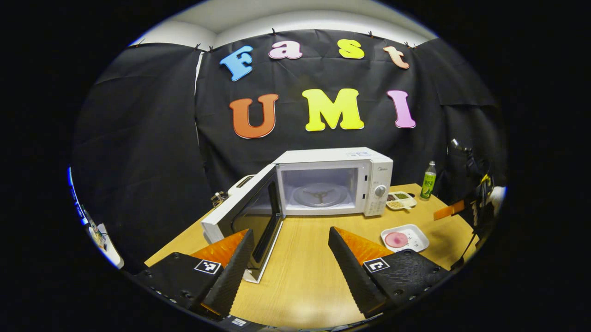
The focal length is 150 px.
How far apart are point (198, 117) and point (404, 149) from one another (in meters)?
1.328

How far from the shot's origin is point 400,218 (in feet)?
1.345

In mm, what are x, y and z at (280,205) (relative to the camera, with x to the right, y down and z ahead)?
(-49, 150, 501)

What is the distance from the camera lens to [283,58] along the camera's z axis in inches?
26.54

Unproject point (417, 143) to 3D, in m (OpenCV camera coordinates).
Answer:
(0.790, -0.184, 0.688)

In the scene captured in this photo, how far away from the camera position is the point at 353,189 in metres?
0.505

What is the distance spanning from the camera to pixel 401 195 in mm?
543

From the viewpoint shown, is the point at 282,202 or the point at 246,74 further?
the point at 246,74

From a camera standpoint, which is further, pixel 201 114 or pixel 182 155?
pixel 201 114

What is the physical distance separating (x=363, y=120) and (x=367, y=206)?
0.563m

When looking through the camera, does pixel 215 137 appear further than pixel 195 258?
Yes

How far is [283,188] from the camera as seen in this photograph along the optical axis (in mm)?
511

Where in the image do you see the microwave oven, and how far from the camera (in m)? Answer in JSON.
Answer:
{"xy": [337, 180], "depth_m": 0.613}

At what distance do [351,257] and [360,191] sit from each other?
418mm

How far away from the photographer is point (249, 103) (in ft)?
2.486

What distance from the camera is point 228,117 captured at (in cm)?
77.7

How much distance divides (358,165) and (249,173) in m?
0.618

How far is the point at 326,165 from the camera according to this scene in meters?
0.435

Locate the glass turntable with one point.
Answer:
(320, 194)
